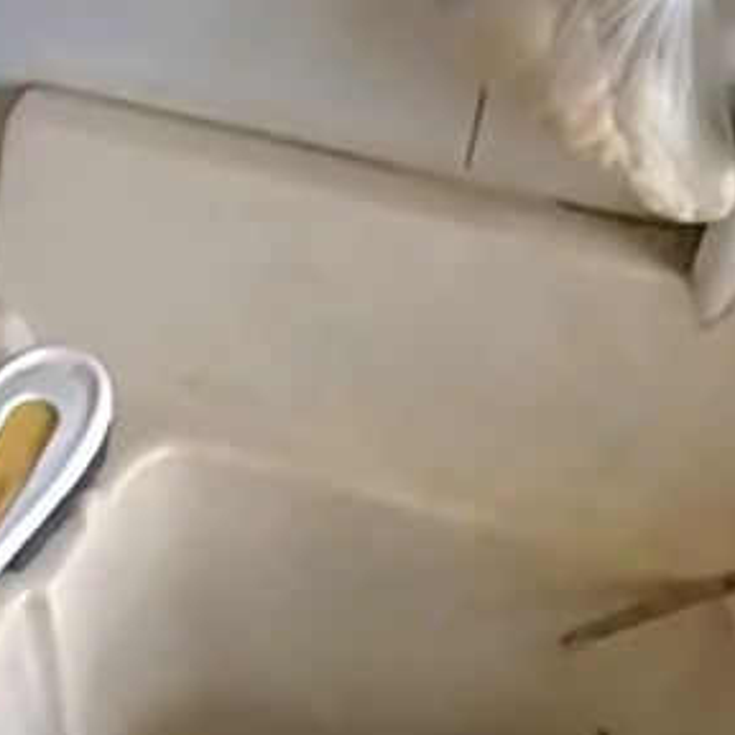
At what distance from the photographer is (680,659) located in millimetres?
626

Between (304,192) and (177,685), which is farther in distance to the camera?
(177,685)

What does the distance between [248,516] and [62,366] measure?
0.353 ft

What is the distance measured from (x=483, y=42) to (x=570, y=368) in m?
0.144

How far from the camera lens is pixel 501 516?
0.631m

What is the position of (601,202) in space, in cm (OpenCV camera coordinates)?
(9.1, -6.5, 61.9)

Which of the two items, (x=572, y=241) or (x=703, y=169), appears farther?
(x=572, y=241)

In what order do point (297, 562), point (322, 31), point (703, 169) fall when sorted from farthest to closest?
point (297, 562)
point (322, 31)
point (703, 169)

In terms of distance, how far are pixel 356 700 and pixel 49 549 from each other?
0.601 ft

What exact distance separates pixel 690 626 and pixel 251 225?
234 millimetres

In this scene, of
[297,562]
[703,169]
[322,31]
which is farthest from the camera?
[297,562]

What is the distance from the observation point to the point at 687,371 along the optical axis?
614 millimetres

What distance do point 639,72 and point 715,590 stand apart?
216 millimetres

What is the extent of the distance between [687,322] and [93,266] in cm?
24.0

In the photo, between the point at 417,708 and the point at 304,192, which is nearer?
the point at 304,192

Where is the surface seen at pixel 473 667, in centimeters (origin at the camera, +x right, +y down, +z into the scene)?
(4.4, 12.7, 67.4)

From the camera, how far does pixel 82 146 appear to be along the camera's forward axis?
2.066 ft

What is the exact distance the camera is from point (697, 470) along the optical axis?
0.618 m

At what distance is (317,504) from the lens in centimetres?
64.6

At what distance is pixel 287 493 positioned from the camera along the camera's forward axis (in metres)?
0.647

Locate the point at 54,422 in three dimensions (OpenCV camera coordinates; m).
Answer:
(-0.117, 0.021, 0.578)

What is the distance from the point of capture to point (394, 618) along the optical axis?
0.671m

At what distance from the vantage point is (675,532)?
2.039 ft
